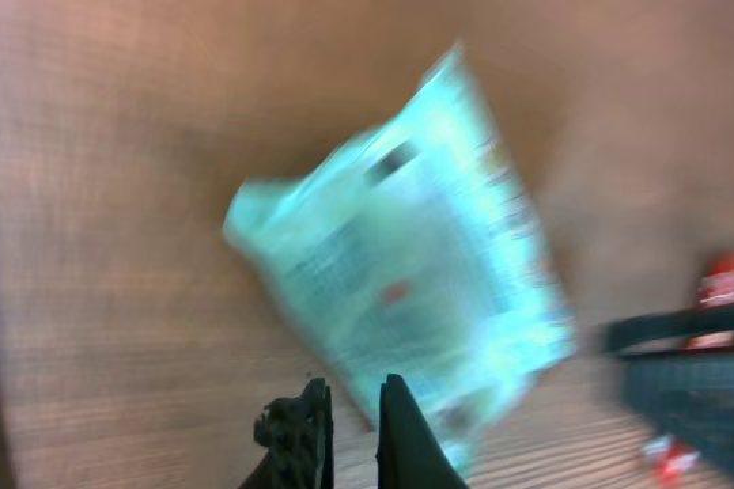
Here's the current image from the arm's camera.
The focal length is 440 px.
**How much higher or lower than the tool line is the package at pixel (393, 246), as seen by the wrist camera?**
Up 17 mm

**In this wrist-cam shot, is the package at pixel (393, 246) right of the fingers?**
Yes

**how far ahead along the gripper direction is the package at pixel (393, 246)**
41 mm

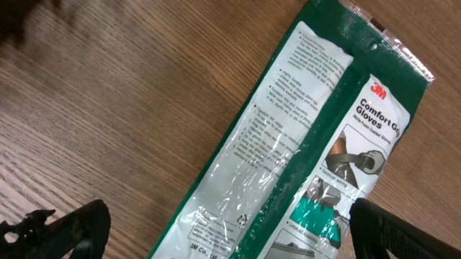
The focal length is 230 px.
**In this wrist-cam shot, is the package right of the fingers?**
Yes

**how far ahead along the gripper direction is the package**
92 mm

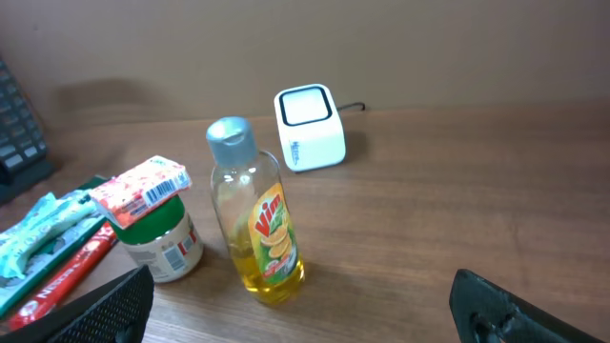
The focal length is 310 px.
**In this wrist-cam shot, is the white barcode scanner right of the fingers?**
Yes

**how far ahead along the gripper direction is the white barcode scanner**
338 mm

